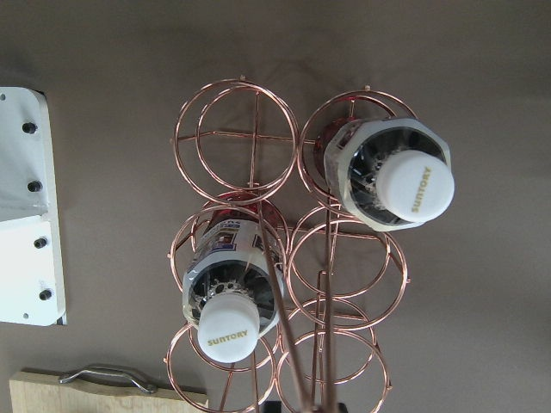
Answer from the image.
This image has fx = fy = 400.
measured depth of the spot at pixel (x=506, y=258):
15.2in
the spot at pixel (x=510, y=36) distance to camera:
13.6in
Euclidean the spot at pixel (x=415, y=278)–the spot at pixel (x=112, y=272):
12.5in
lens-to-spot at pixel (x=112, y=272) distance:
17.1in
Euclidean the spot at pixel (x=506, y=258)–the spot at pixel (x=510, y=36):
8.0in
